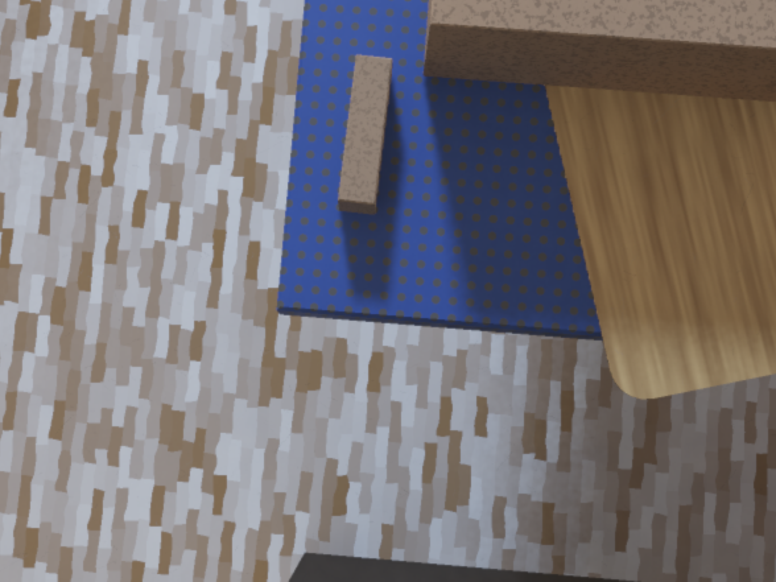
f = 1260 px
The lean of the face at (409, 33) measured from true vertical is 90 degrees.
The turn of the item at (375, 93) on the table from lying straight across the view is 83 degrees.
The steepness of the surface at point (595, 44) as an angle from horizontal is 90 degrees.
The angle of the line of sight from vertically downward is 6 degrees.
